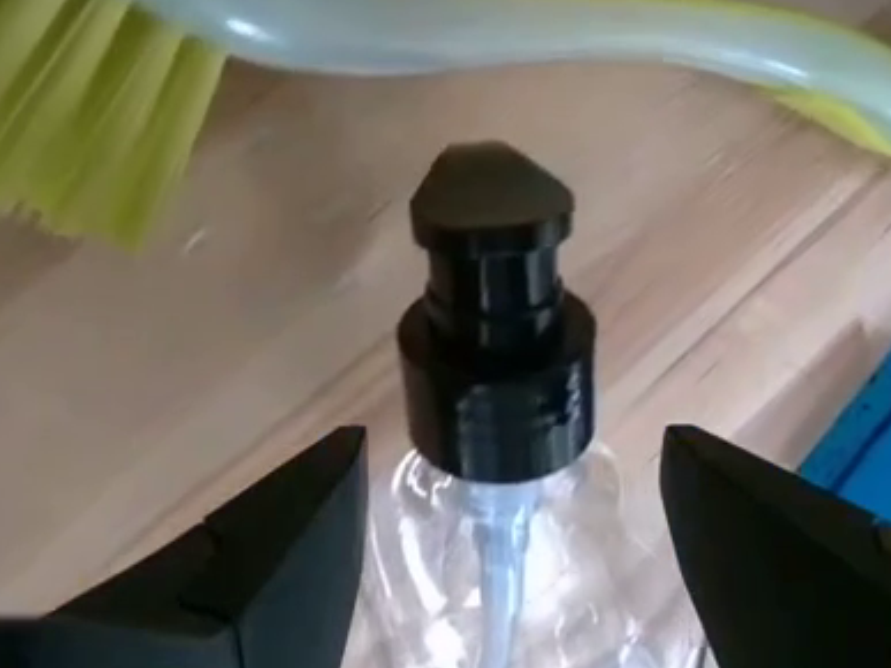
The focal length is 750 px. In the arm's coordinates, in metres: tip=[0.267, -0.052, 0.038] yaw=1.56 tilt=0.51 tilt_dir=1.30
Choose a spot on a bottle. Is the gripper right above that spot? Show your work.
Bottle: pixel (542, 650)
Where the gripper would land: (510, 432)
Error right in the picture: about 0.045 m
Error up in the picture: about -0.128 m
Picture right, in the arm's axes = (cos(yaw), sin(yaw)) = (cos(1.56), sin(1.56)) = (0.011, 1.000)
Picture up, in the arm's axes = (-sin(yaw), cos(yaw)) = (-1.000, 0.011)
Move = error right * picture right + error up * picture up = 0.045 * (0.011, 1.000) + (-0.128) * (-1.000, 0.011) = (0.128, 0.044) m
Target = tip + move = (0.267, -0.052) + (0.128, 0.044) = (0.395, -0.008) m
Distance to move = sqrt(0.128^2 + 0.044^2) = 0.135 m
Lined up (within 0.02 m)? 0.135 >= 0.02, so no
